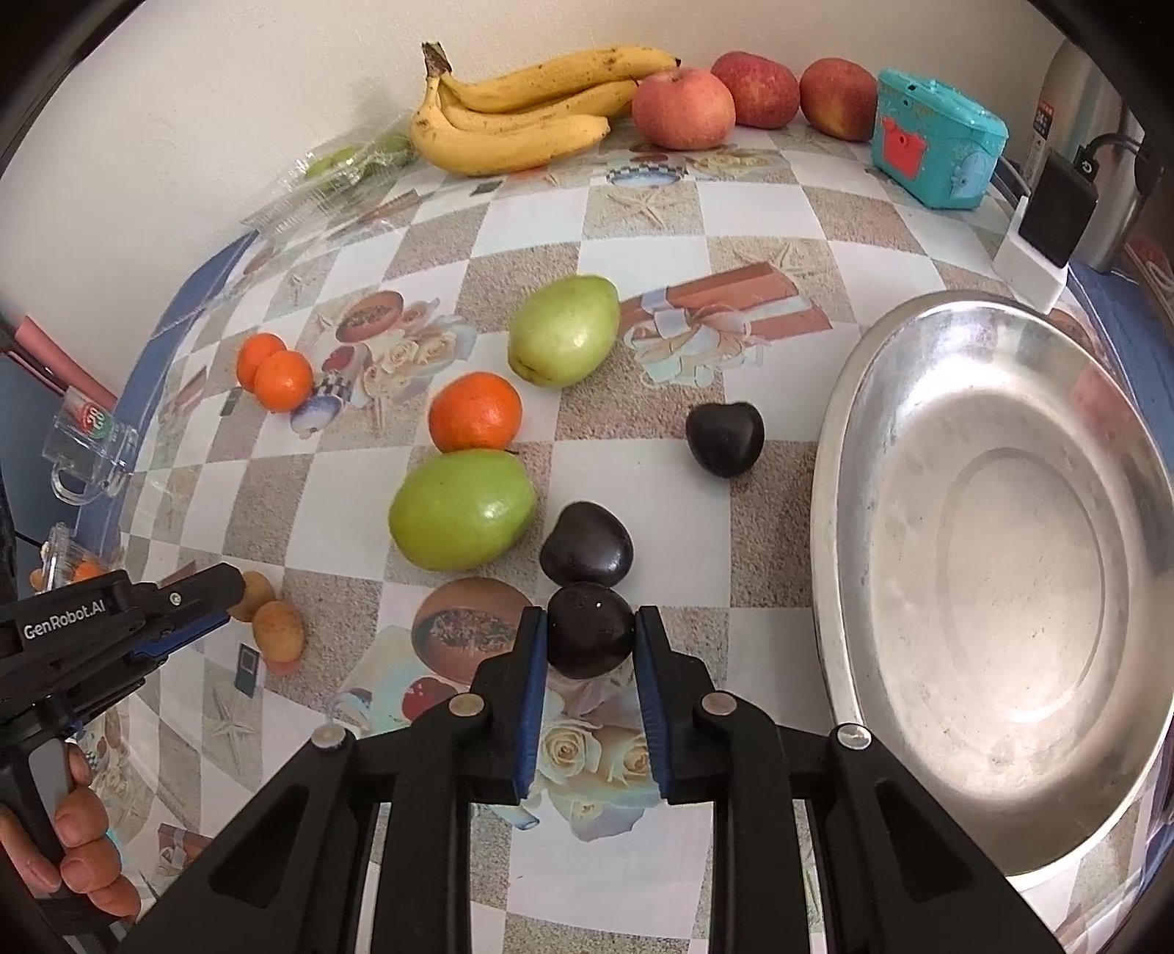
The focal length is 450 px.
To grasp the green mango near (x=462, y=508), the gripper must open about 4.9 cm.
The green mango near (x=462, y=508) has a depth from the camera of 13.2 cm.
